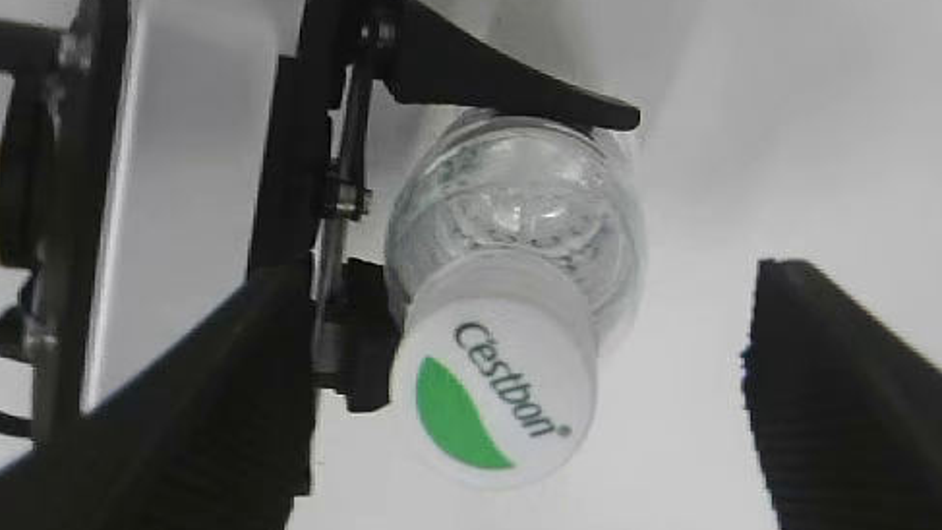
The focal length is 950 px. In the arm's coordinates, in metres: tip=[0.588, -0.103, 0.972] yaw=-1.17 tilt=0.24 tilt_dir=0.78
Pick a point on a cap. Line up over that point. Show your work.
Cap: pixel (496, 387)
Spot straight below the gripper: (550, 260)
Error right in the picture ≈ -0.007 m
Error up in the picture ≈ -0.016 m
Picture right, in the arm's axes = (cos(yaw), sin(yaw)) = (cos(-1.17), sin(-1.17)) = (0.390, -0.921)
Picture up, in the arm's axes = (-sin(yaw), cos(yaw)) = (0.921, 0.390)
Move = error right * picture right + error up * picture up = -0.007 * (0.390, -0.921) + (-0.016) * (0.921, 0.390) = (-0.017, 0.000) m
Goal = tip + move = (0.588, -0.103) + (-0.017, 0.000) = (0.571, -0.103) m
Length of the move = sqrt((-0.017)^2 + 0.000^2) = 0.017 m
Lined up before the move (within 0.02 m)? 0.017 < 0.02, so yes
